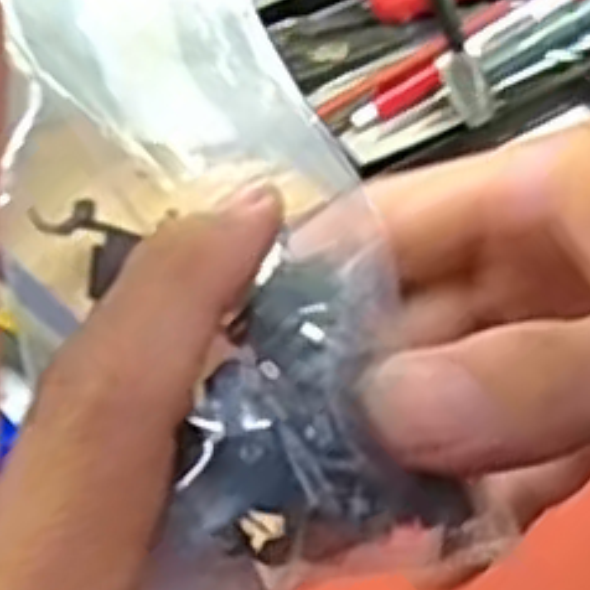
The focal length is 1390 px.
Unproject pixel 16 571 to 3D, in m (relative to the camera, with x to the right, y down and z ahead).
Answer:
(-0.034, 0.033, 0.171)

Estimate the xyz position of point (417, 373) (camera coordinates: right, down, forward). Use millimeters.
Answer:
(19, 12, 214)

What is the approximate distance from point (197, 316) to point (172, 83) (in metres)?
0.063

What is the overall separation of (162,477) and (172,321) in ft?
0.069

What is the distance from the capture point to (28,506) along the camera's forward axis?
17.5cm

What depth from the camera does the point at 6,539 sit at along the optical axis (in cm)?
17.4

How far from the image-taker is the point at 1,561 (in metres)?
0.172

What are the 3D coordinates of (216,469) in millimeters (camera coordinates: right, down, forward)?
(-11, 25, 197)

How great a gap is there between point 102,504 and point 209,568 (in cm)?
3.0

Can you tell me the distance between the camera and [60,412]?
7.03 inches

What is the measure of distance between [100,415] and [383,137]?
12.64 inches

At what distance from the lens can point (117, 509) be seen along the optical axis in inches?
6.97

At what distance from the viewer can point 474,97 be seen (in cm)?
45.8

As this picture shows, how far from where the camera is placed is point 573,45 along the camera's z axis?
49.9 centimetres

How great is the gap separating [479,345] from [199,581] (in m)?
0.057

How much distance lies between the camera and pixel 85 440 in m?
0.177

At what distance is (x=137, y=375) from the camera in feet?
0.596
